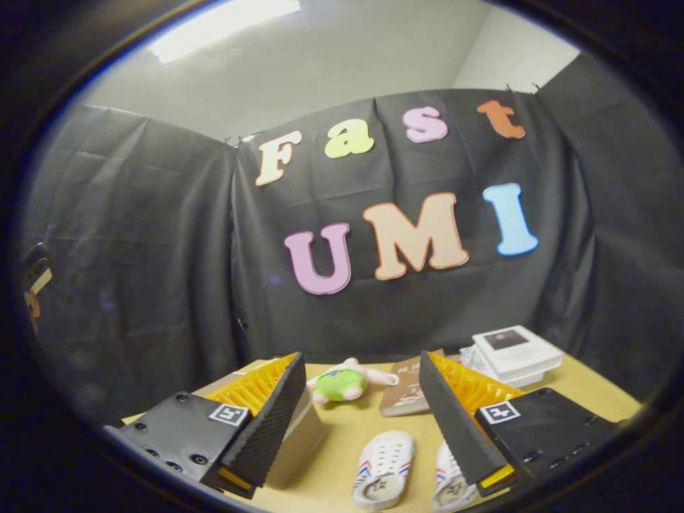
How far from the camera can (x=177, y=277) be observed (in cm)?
81.7

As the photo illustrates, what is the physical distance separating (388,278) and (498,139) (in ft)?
2.879

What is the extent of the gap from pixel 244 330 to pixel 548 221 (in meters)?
1.485

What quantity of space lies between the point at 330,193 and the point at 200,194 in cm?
68.5

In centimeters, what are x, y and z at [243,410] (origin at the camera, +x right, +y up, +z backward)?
(-4.1, -6.6, -6.5)

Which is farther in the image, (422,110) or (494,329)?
(422,110)

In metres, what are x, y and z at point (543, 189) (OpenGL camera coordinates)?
(0.808, 0.335, -0.650)

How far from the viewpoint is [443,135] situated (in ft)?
2.750

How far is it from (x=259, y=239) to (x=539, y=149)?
4.707 feet

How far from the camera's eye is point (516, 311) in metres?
0.678

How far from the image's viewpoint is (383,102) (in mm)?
952

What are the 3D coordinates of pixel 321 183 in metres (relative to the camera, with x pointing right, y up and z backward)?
(-0.101, 0.389, -1.041)

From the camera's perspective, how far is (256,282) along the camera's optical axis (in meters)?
1.105

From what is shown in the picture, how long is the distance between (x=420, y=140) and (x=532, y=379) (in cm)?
107.2

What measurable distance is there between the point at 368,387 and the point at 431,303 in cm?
44.7

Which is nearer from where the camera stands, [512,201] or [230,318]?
[512,201]

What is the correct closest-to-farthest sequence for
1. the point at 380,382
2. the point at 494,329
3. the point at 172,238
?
1. the point at 380,382
2. the point at 494,329
3. the point at 172,238

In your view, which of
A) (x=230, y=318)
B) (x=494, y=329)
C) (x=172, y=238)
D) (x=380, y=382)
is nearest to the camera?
(x=380, y=382)

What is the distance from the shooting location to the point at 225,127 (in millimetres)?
1139

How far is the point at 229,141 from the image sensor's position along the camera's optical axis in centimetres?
122.9

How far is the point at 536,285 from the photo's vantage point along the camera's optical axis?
64.7 cm

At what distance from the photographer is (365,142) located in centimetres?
96.6
